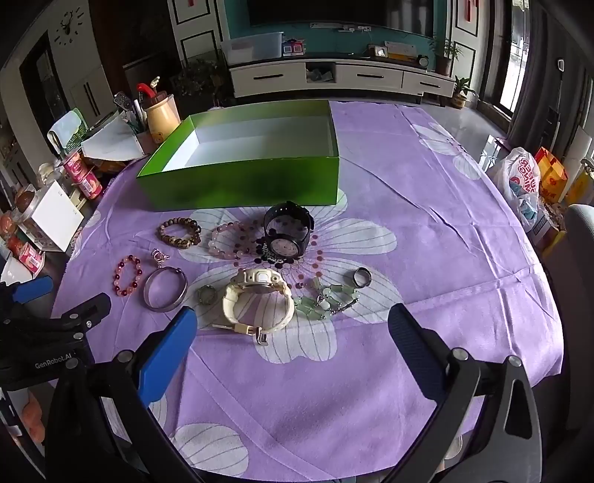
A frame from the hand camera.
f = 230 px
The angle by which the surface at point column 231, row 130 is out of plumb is 1 degree.
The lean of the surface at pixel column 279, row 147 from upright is 89 degrees.
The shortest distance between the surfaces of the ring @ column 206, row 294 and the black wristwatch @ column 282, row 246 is 7.1 centimeters.
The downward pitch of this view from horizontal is 53 degrees.
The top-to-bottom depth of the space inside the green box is 7.0 centimeters.
